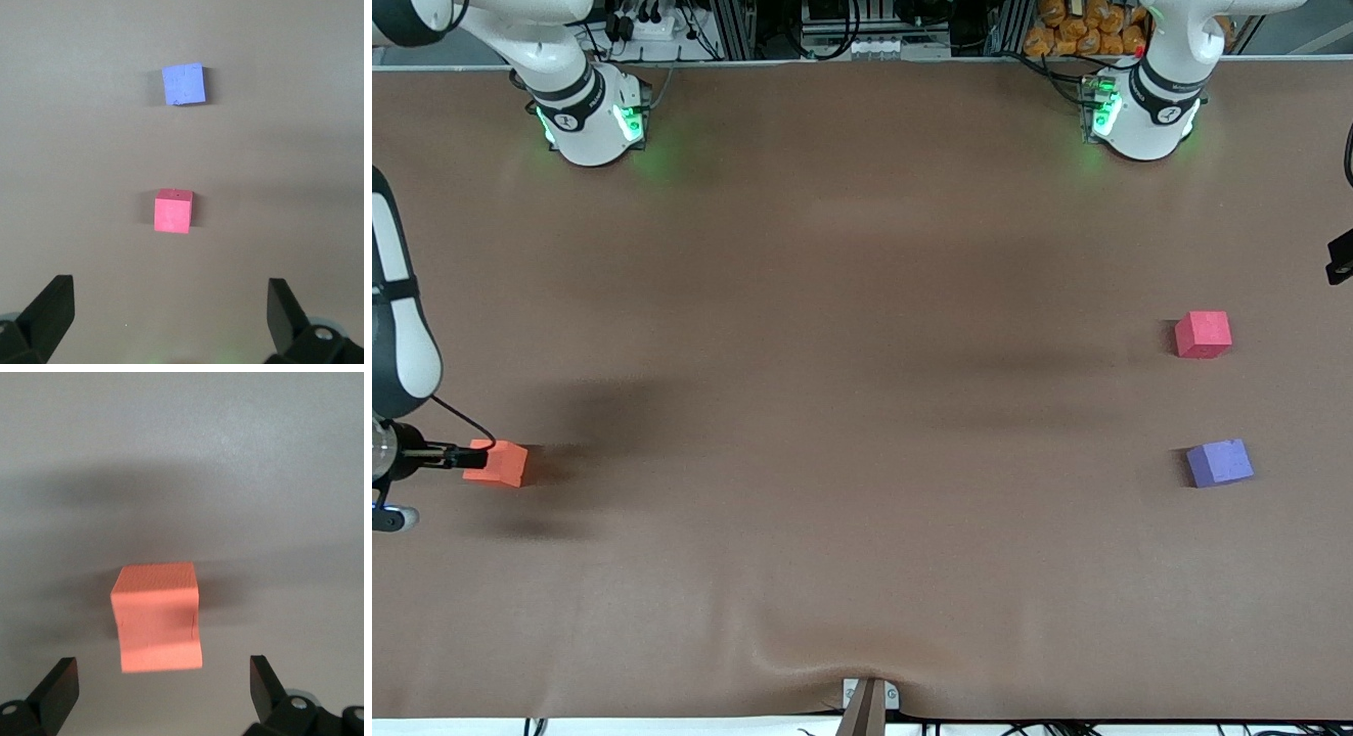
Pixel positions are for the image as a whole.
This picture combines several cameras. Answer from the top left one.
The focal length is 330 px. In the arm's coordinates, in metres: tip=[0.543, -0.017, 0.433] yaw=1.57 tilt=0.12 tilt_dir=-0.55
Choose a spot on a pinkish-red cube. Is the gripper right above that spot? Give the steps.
Pinkish-red cube: pixel (173, 210)
Where the gripper would land: (200, 161)
Error right in the image ≈ -0.046 m
Error up in the image ≈ -0.075 m
Image right, in the arm's axes = (cos(yaw), sin(yaw)) = (cos(1.57), sin(1.57)) = (0.001, 1.000)
Image up, in the arm's axes = (-sin(yaw), cos(yaw)) = (-1.000, 0.001)
Move = error right * image right + error up * image up = -0.046 * (0.001, 1.000) + (-0.075) * (-1.000, 0.001) = (0.075, -0.046) m
Goal = tip + move = (0.543, -0.017) + (0.075, -0.046) = (0.618, -0.063) m
Distance to move = sqrt(0.075^2 + (-0.046)^2) = 0.088 m
Lined up (within 0.02 m)? 0.088 >= 0.02, so no
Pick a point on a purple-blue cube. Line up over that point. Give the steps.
Purple-blue cube: pixel (183, 83)
Where the gripper would land: (200, 161)
Error right in the image ≈ -0.022 m
Error up in the image ≈ 0.132 m
Image right, in the arm's axes = (cos(yaw), sin(yaw)) = (cos(1.57), sin(1.57)) = (0.001, 1.000)
Image up, in the arm's axes = (-sin(yaw), cos(yaw)) = (-1.000, 0.001)
Move = error right * image right + error up * image up = -0.022 * (0.001, 1.000) + 0.132 * (-1.000, 0.001) = (-0.132, -0.022) m
Goal = tip + move = (0.543, -0.017) + (-0.132, -0.022) = (0.411, -0.039) m
Distance to move = sqrt((-0.132)^2 + (-0.022)^2) = 0.134 m
Already lined up (within 0.02 m)? 0.134 >= 0.02, so no
